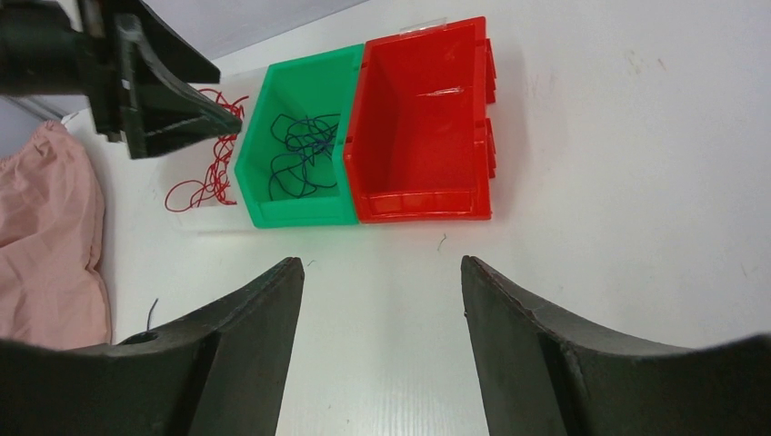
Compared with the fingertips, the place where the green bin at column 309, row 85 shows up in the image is higher.
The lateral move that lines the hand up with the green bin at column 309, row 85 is 8.3 cm left.
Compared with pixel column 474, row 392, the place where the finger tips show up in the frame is higher.
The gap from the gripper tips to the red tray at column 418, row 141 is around 28.5 cm.
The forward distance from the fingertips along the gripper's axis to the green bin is 31.7 cm.
